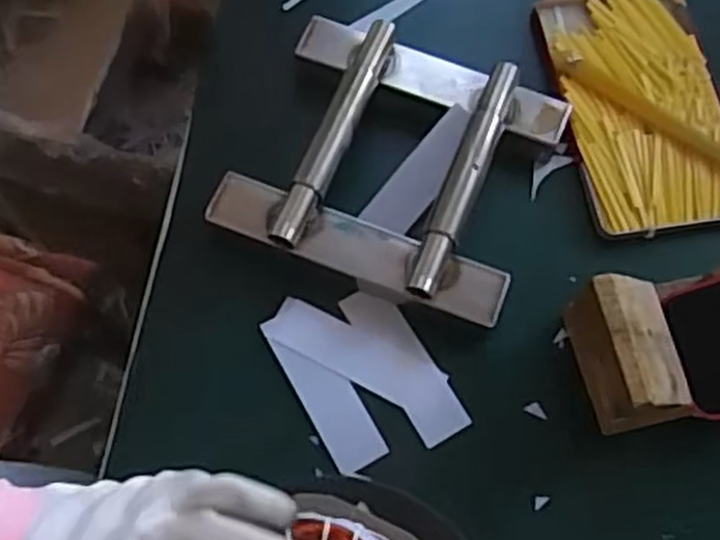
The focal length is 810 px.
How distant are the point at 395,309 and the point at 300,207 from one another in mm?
91

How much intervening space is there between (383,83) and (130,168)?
43.5cm

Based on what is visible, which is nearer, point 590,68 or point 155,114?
point 590,68

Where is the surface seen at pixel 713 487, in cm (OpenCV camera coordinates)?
(21.4, 13.2, 49.3)

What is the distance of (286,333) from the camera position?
0.520 metres

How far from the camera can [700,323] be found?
707 millimetres

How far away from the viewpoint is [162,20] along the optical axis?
3.823 ft

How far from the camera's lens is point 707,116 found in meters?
0.576

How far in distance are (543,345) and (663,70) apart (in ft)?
0.749

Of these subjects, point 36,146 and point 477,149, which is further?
point 36,146

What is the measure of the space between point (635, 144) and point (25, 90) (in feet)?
3.767

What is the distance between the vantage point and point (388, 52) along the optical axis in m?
0.571

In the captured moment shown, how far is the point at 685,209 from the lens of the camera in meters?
0.553

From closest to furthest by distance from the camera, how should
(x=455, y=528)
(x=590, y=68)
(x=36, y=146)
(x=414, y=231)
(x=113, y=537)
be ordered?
(x=113, y=537)
(x=455, y=528)
(x=414, y=231)
(x=590, y=68)
(x=36, y=146)

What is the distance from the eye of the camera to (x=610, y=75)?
586 millimetres

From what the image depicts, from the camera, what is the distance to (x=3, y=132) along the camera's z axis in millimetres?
898

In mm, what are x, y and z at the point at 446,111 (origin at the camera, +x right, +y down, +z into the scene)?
(59, -108, 558)

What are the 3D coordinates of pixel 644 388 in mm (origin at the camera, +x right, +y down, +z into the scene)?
(157, 66, 449)

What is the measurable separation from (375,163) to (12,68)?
42.33 inches

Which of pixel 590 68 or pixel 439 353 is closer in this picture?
pixel 439 353

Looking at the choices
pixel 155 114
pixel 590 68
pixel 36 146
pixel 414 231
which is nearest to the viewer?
pixel 414 231

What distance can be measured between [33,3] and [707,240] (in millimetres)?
1307

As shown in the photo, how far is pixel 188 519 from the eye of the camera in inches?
11.98
